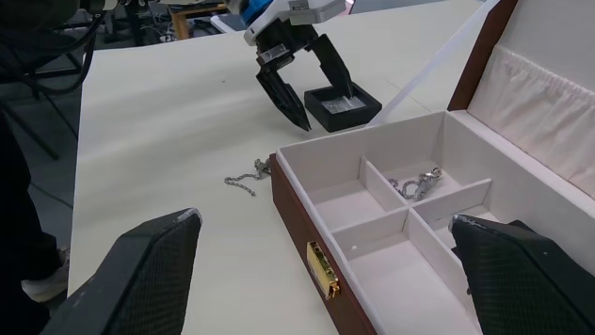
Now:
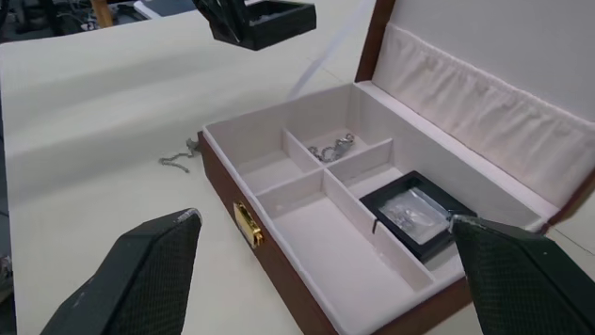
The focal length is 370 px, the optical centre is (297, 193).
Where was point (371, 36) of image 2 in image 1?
[473, 59]
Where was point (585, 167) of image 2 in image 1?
out of view
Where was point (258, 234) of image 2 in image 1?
[335, 285]
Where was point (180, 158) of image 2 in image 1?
[246, 179]
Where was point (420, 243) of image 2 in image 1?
hidden
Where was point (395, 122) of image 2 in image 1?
[498, 161]
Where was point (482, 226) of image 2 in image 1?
on the gripper
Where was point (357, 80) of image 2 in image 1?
[450, 109]
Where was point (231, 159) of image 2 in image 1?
[302, 186]
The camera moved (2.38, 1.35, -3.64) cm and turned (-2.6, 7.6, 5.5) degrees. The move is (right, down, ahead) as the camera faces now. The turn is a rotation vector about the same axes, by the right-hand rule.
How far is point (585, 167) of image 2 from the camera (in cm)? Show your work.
In image 1: out of view, so can't triangulate
Depth by eye ≈ 23.9 cm
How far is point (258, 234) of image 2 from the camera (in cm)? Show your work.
In image 1: (335, 285)
Lens distortion: small
Without the rotation = (335, 285) rotated by (2.6, -7.6, -5.5) degrees = (293, 265)
Parallax in x = 293 - 258 = 35 px
Pixels from centre = 293 - 297 = -4 px
Depth = (focal length × move right - pixels from centre × move ahead) / parallax = (370 × 2.38 - (-4) × (-3.64)) / 35 = (880.6 - 14.56) / 35 = 866.04 / 35 = 24.7 cm
